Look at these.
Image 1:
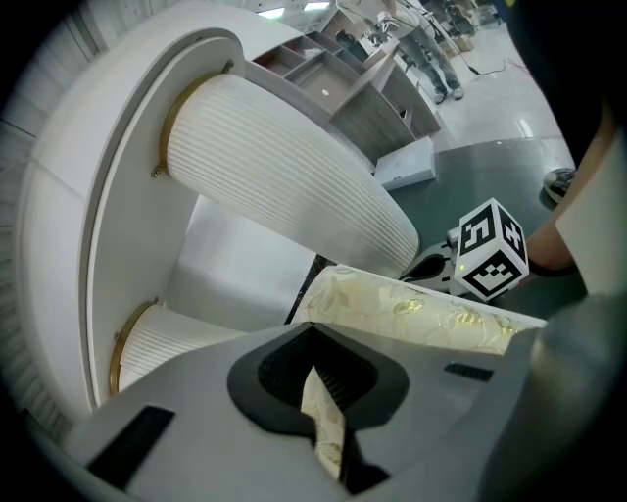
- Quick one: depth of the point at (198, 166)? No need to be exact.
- 8 in
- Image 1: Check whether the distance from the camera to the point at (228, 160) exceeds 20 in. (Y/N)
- N
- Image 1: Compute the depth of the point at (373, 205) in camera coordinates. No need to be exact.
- 13 in
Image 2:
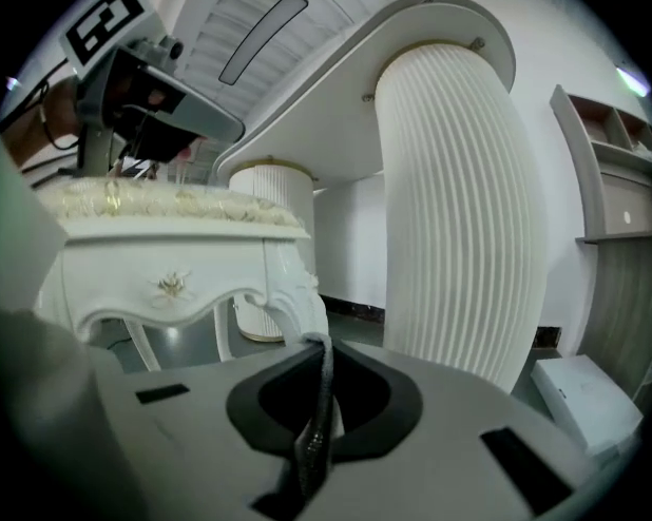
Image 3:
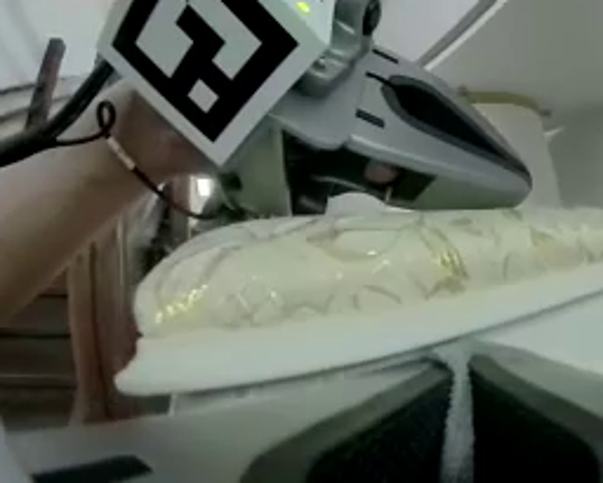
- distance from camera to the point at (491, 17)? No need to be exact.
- 15 in
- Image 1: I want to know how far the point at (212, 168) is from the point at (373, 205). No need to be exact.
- 14 in
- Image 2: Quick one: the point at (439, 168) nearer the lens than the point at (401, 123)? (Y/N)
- Y
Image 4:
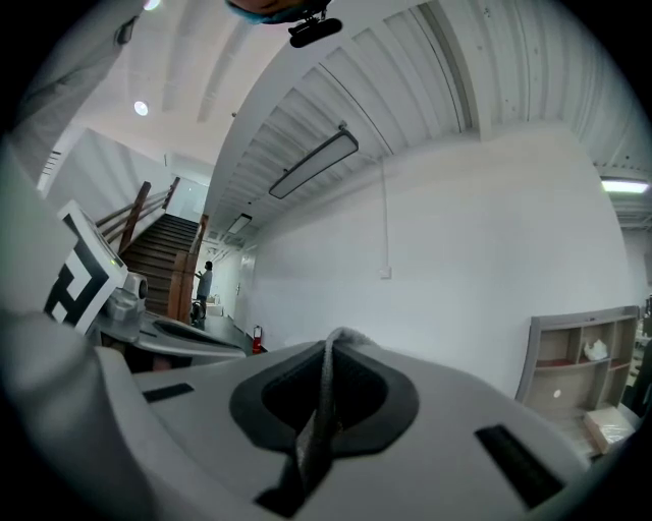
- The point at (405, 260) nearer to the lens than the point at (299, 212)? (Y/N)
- Y
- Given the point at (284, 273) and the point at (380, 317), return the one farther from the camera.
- the point at (284, 273)
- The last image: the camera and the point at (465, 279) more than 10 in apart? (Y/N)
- Y
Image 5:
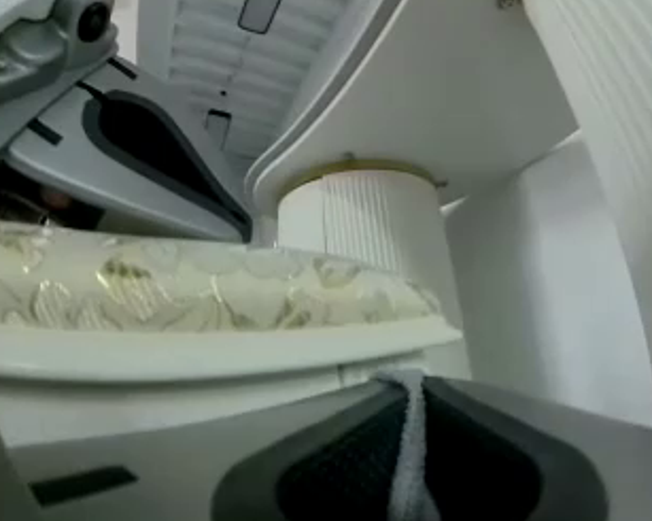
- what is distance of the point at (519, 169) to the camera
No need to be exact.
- 27 in
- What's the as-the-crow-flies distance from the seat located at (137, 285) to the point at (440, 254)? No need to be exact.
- 25 in
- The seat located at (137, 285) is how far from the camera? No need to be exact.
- 4 in
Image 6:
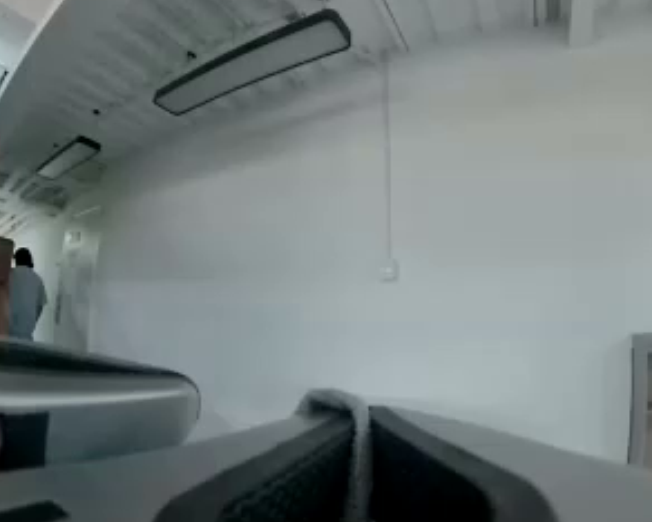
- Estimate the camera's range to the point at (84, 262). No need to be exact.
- 136 in
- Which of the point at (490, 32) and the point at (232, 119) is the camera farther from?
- the point at (232, 119)
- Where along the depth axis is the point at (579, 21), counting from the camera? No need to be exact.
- 42 in
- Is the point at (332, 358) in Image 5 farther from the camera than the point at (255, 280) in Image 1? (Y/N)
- N
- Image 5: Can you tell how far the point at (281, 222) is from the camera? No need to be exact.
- 30 in
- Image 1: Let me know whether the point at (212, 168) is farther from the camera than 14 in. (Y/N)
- N
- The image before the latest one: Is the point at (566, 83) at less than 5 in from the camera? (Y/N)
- N
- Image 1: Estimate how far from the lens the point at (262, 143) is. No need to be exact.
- 8 in
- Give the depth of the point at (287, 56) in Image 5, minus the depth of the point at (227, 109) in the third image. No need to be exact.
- 94 in
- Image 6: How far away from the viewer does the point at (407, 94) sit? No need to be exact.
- 65 in
